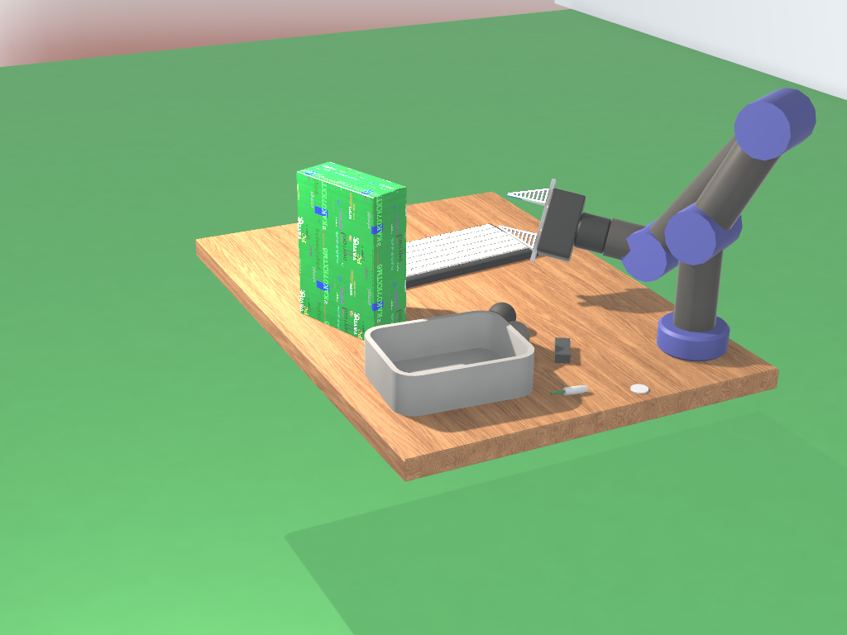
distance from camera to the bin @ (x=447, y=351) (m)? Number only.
1.81
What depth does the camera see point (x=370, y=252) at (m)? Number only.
1.79
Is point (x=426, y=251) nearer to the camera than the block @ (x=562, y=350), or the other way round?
block @ (x=562, y=350)
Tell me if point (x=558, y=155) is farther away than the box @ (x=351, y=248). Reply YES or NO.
YES
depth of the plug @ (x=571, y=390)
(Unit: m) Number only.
1.71
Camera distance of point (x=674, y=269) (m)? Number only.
3.88
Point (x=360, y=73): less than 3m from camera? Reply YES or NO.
NO
